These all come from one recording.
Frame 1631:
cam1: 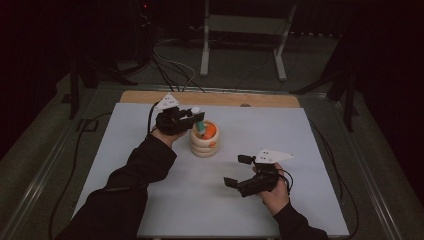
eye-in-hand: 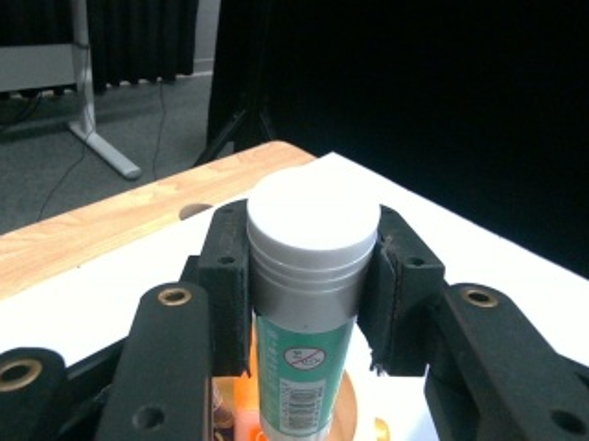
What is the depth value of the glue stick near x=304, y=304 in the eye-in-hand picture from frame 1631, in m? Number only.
0.09
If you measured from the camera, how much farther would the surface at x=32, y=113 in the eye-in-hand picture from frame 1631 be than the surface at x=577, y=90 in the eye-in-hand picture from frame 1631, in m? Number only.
0.81
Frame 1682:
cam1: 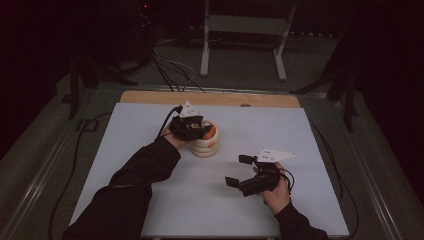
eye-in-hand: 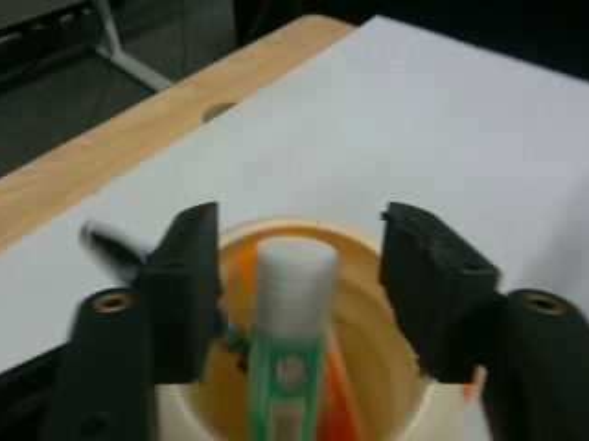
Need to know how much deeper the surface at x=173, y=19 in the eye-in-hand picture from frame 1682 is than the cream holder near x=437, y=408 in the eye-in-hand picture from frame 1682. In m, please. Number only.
1.78
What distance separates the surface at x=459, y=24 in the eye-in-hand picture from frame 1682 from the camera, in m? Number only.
1.07
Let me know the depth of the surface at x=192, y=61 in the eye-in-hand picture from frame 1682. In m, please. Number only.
1.64
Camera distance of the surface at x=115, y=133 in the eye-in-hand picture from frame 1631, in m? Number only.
1.79
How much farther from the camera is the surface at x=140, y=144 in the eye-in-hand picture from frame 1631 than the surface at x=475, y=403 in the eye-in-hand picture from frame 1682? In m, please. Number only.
1.56
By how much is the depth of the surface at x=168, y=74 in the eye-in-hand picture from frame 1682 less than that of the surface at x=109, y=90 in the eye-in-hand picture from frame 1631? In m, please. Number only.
0.59
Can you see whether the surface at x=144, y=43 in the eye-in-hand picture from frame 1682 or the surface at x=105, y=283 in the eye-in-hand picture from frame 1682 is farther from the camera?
surface at x=144, y=43 in the eye-in-hand picture from frame 1682
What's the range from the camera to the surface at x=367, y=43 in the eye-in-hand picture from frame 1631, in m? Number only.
1.20
